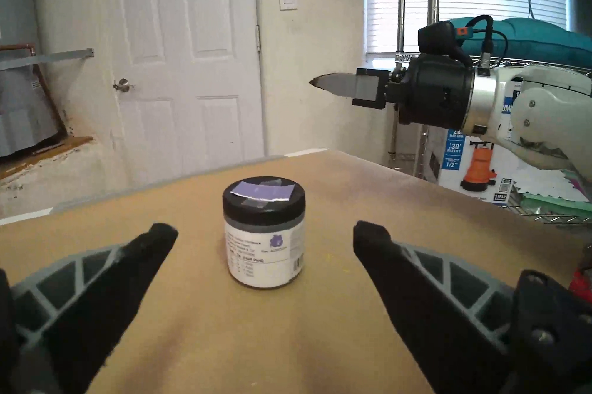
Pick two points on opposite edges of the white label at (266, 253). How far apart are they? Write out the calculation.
Real size: about 6.6 cm
Edges: (227, 254), (303, 253)
Size in the image = sqrt((303 - 227)^2 + (254 - 253)^2) = 76 px
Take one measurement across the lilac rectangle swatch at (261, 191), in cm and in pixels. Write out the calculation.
Real size: about 5.2 cm
Edges: (232, 189), (291, 193)
Size in the image = sqrt((291 - 232)^2 + (193 - 189)^2) = 59 px
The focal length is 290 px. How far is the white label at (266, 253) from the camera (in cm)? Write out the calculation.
Depth = focal length * real size / size in the image = 290 * 6.6 / 76 = 25.2 cm
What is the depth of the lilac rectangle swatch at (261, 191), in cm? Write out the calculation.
Depth = focal length * real size / size in the image = 290 * 5.2 / 59 = 25.6 cm
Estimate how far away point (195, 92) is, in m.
1.354
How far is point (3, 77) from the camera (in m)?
1.089
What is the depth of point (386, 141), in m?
1.147
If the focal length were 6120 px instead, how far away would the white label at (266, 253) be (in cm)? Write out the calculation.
Depth = focal length * real size / size in the image = 6120 * 6.6 / 76 = 531.5 cm
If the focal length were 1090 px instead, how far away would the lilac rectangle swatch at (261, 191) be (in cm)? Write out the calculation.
Depth = focal length * real size / size in the image = 1090 * 5.2 / 59 = 96.1 cm
